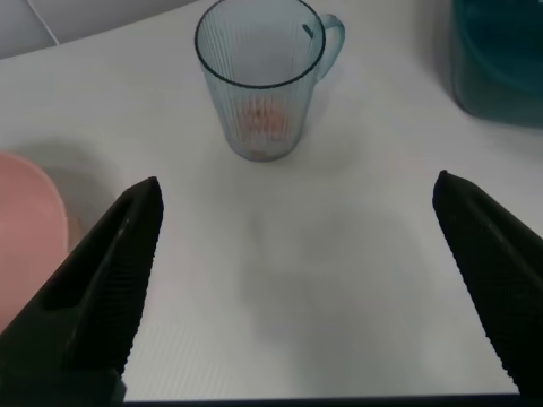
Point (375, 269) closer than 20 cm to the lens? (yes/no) no
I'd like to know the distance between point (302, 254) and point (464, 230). I get 19.5 cm.
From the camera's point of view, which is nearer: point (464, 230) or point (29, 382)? The nearer one is point (29, 382).
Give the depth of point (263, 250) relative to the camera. 29.4 cm.
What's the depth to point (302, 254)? I'd estimate 29.3 cm.
